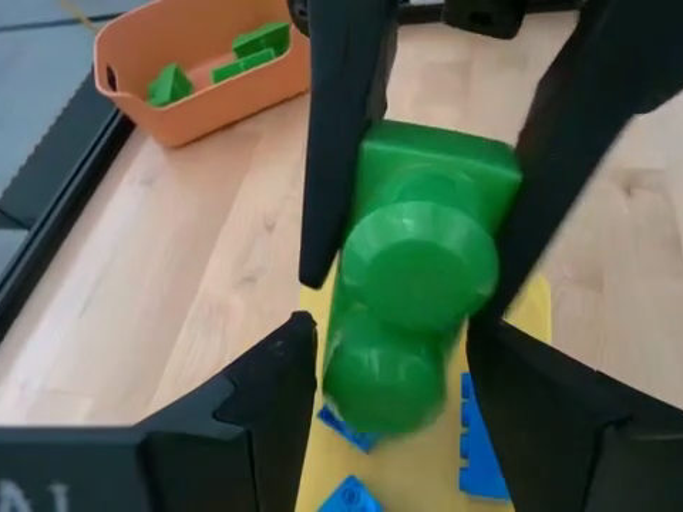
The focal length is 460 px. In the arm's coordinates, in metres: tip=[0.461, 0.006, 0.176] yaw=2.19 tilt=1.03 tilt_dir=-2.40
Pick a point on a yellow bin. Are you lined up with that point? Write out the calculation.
Yellow bin: pixel (407, 474)
Spot straight below the gripper: (391, 339)
Offset right in the image ≈ -0.013 m (measured in the arm's xy plane; from this camera angle, the point appears right of the landing spot)
Offset up in the image ≈ 0.011 m (measured in the arm's xy plane; from this camera angle, the point appears below the landing spot)
Image right, in the arm's axes = (cos(yaw), sin(yaw)) = (cos(2.19), sin(2.19)) = (-0.580, 0.814)
Image up, in the arm's axes = (-sin(yaw), cos(yaw)) = (-0.814, -0.580)
Move = offset right × image right + offset up × image up = -0.013 × (-0.580, 0.814) + 0.011 × (-0.814, -0.580) = (-0.001, -0.017) m
New position = tip + move = (0.461, 0.006) + (-0.001, -0.017) = (0.460, -0.011) m
Length of the move = √((-0.001)² + (-0.017)²) = 0.017 m
Lined up (within 0.02 m)? 0.017 < 0.02, so yes
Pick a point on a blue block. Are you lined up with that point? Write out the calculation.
Blue block: pixel (483, 484)
Spot straight below the gripper: (391, 339)
Offset right in the image ≈ 0.023 m
Offset up in the image ≈ -0.003 m
Image right, in the arm's axes = (cos(yaw), sin(yaw)) = (cos(2.19), sin(2.19)) = (-0.580, 0.814)
Image up, in the arm's axes = (-sin(yaw), cos(yaw)) = (-0.814, -0.580)
Move = offset right × image right + offset up × image up = 0.023 × (-0.580, 0.814) + (-0.003) × (-0.814, -0.580) = (-0.011, 0.020) m
New position = tip + move = (0.461, 0.006) + (-0.011, 0.020) = (0.450, 0.026) m
Length of the move = √((-0.011)² + 0.020²) = 0.023 m
Lined up (within 0.02 m)? 0.023 ≥ 0.02, so no
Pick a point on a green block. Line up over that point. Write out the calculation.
Green block: pixel (170, 87)
Spot straight below the gripper: (391, 339)
Offset right in the image ≈ -0.212 m
Offset up in the image ≈ 0.360 m
Image right, in the arm's axes = (cos(yaw), sin(yaw)) = (cos(2.19), sin(2.19)) = (-0.580, 0.814)
Image up, in the arm's axes = (-sin(yaw), cos(yaw)) = (-0.814, -0.580)
Move = offset right × image right + offset up × image up = -0.212 × (-0.580, 0.814) + 0.360 × (-0.814, -0.580) = (-0.170, -0.381) m
New position = tip + move = (0.461, 0.006) + (-0.170, -0.381) = (0.291, -0.375) m
Length of the move = √((-0.170)² + (-0.381)²) = 0.417 m
Lined up before the move (within 0.02 m)? 0.417 ≥ 0.02, so no
